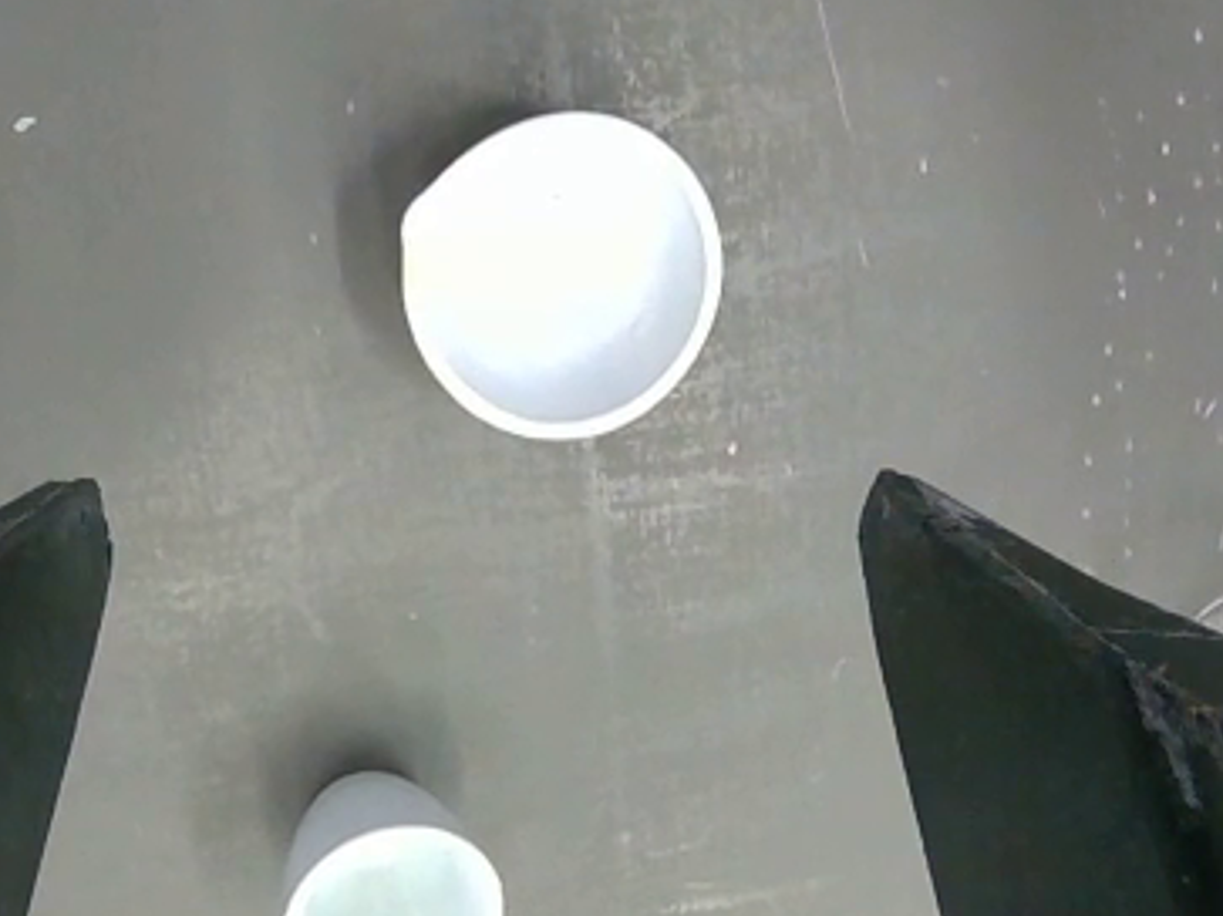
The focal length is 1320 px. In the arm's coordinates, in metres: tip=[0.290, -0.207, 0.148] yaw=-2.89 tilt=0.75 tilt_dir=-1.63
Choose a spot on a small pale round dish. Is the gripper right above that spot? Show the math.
Small pale round dish: at (560, 274)
Where the gripper would land: (314, 336)
Error right in the image ~ 0.049 m
Error up in the image ~ 0.013 m
Image right, in the arm's axes = (cos(yaw), sin(yaw)) = (cos(-2.89), sin(-2.89)) = (-0.969, -0.249)
Image up, in the arm's axes = (-sin(yaw), cos(yaw)) = (0.249, -0.969)
Move = error right * image right + error up * image up = 0.049 * (-0.969, -0.249) + 0.013 * (0.249, -0.969) = (-0.044, -0.025) m
Target = tip + move = (0.290, -0.207) + (-0.044, -0.025) = (0.246, -0.232) m
Distance to move = sqrt((-0.044)**2 + (-0.025)**2) = 0.051 m
Lined up (within 0.02 m)? 0.051 >= 0.02, so no
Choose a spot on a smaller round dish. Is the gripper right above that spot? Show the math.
Smaller round dish: at (395, 890)
Where the gripper would land: (314, 336)
Error right in the image ~ 0.010 m
Error up in the image ~ -0.116 m
Image right, in the arm's axes = (cos(yaw), sin(yaw)) = (cos(-2.89), sin(-2.89)) = (-0.969, -0.249)
Image up, in the arm's axes = (-sin(yaw), cos(yaw)) = (0.249, -0.969)
Move = error right * image right + error up * image up = 0.010 * (-0.969, -0.249) + (-0.116) * (0.249, -0.969) = (-0.039, 0.110) m
Target = tip + move = (0.290, -0.207) + (-0.039, 0.110) = (0.251, -0.097) m
Distance to move = sqrt((-0.039)**2 + 0.110**2) = 0.117 m
Lined up (within 0.02 m)? 0.117 >= 0.02, so no
